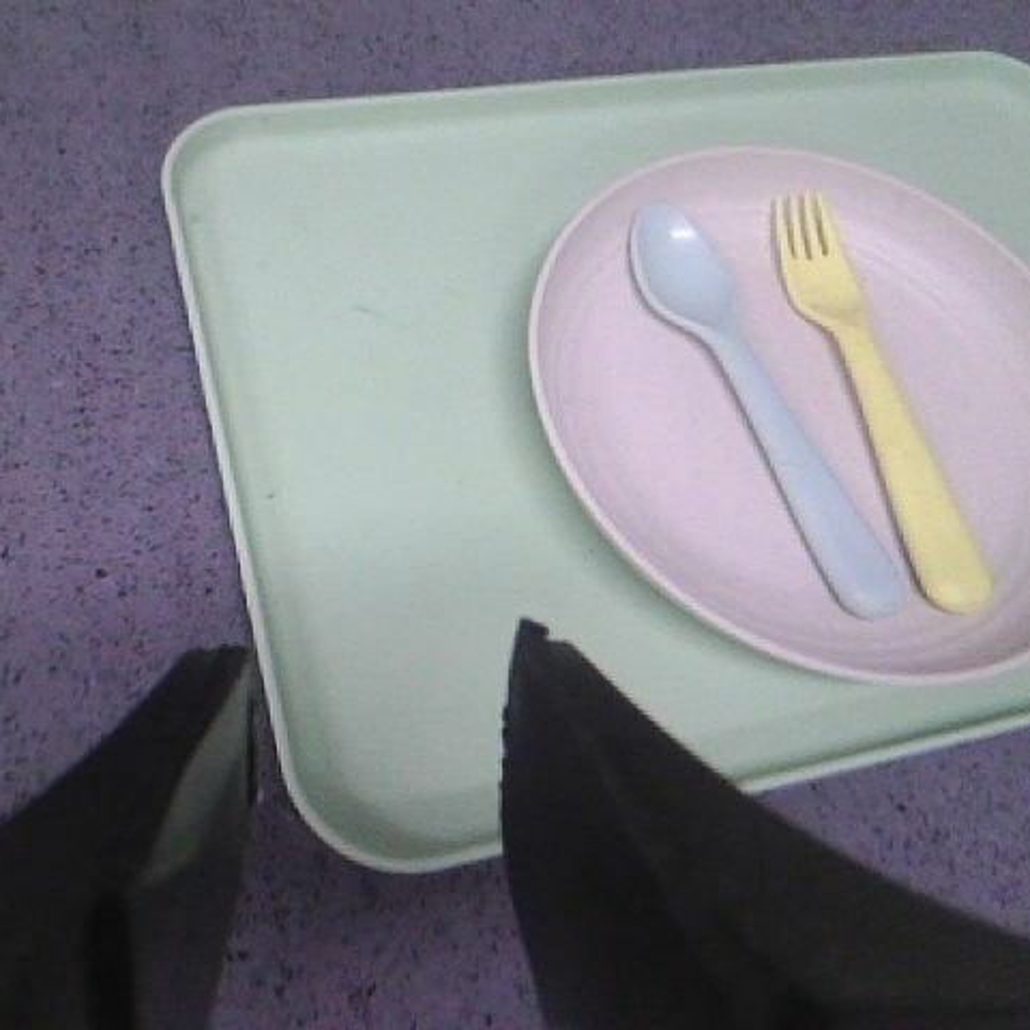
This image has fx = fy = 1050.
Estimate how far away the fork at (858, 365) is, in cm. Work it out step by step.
Real span ~ 16.0 cm
Opposite edges: (785, 198), (967, 610)
Span in pixels = sqrt((967 - 785)**2 + (610 - 198)**2) = 450 px
Depth = focal length * real span / span in pixels = 1050 * 16.0 / 450 = 37.3 cm
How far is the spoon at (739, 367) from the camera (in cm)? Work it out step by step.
Real span ~ 15.7 cm
Opposite edges: (639, 211), (895, 610)
Span in pixels = sqrt((895 - 639)**2 + (610 - 211)**2) = 474 px
Depth = focal length * real span / span in pixels = 1050 * 15.7 / 474 = 34.8 cm
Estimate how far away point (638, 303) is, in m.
0.368
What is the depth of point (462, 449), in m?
0.342
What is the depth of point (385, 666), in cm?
30.6
